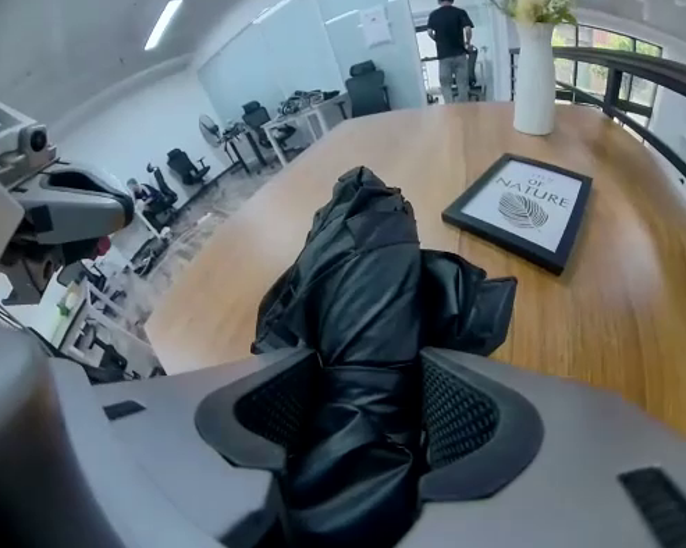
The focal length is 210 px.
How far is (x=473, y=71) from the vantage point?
2269 millimetres

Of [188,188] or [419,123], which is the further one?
[188,188]

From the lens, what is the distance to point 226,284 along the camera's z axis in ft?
1.098

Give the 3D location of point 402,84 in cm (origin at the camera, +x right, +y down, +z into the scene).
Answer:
(66.2, -230.3, 188.7)

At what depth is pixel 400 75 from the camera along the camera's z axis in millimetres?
1816

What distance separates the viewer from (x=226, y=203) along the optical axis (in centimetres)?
313.0

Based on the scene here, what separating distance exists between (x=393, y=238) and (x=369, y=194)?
0.109ft

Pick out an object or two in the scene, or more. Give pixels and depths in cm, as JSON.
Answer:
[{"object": "black fabric", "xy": [356, 302], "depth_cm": 10.2}]

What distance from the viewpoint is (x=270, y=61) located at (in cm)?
225.3

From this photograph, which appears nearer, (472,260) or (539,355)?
(539,355)

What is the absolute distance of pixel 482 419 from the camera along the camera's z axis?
2.31 inches

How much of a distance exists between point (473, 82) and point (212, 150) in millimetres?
5441

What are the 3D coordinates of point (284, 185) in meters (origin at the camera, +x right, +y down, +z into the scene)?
(-0.152, -0.217, 0.500)

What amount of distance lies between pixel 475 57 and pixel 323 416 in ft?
15.692

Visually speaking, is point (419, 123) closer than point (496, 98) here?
Yes

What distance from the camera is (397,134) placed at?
0.471 metres

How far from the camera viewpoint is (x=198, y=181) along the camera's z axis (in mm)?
3838

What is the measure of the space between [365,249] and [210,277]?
0.361 m
